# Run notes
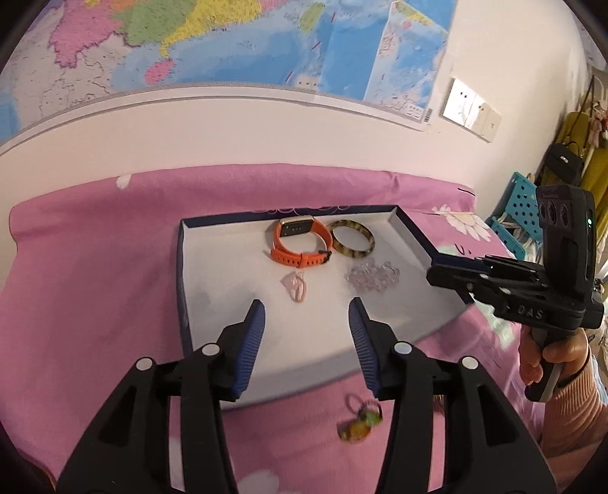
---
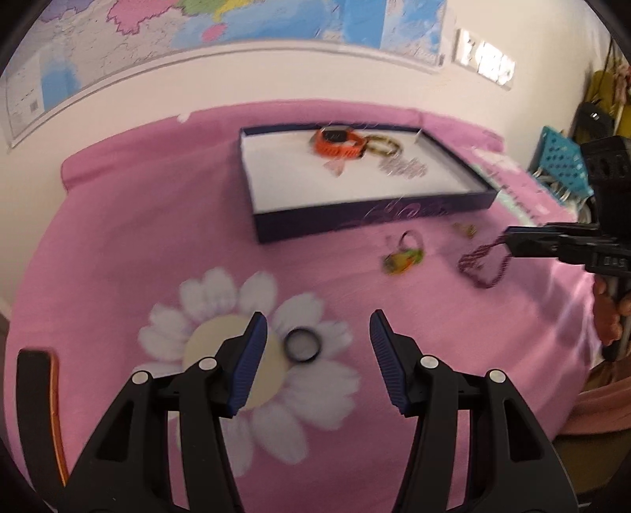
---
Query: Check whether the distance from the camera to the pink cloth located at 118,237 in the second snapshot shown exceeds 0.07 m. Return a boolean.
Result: true
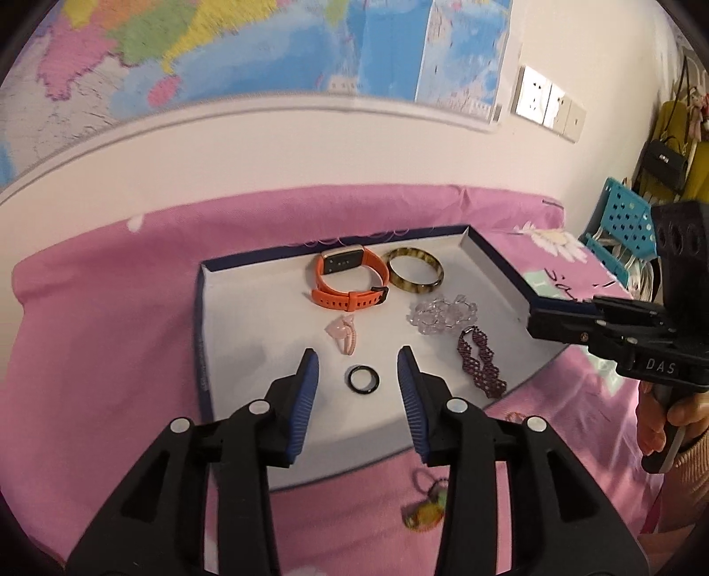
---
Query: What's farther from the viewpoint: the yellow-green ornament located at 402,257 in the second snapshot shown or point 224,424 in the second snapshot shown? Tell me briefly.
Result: The farther one is the yellow-green ornament located at 402,257 in the second snapshot shown.
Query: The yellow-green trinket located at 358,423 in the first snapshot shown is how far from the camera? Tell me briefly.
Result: About 0.139 m from the camera.
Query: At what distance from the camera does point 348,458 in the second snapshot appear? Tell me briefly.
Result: Point 348,458 in the second snapshot sits about 0.094 m away.
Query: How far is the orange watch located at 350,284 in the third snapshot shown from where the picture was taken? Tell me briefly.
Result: The depth is 0.251 m.
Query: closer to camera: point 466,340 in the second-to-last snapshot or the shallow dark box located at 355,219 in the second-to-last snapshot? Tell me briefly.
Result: Closer: point 466,340 in the second-to-last snapshot
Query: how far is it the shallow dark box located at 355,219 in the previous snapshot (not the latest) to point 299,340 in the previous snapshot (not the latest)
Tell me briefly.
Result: Straight line: 0.110 m.
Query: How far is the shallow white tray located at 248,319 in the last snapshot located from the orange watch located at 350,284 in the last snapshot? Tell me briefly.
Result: About 0.097 m, straight-line.
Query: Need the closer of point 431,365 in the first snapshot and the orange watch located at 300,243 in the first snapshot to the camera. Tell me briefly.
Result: point 431,365 in the first snapshot
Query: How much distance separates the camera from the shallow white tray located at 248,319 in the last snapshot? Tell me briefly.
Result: I'd estimate 0.207 m.
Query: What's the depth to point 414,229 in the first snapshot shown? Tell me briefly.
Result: Its depth is about 0.310 m.
